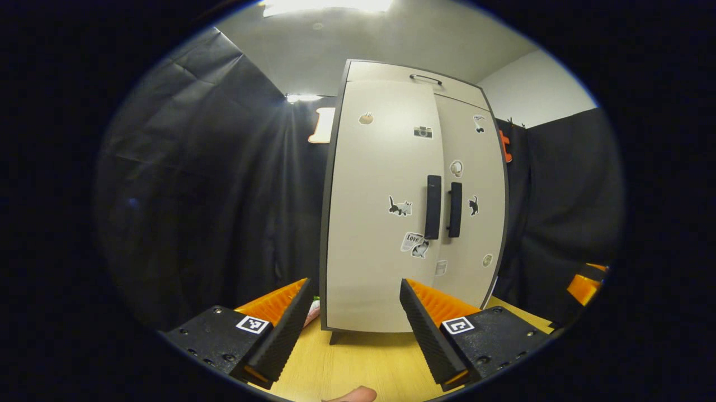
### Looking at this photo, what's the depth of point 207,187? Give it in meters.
0.479 meters

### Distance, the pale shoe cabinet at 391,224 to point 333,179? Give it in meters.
0.130 meters

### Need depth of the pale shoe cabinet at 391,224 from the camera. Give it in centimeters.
29.6 centimeters

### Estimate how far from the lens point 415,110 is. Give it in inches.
12.0 inches

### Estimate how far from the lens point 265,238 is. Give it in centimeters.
87.1 centimeters

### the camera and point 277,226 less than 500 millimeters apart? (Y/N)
N

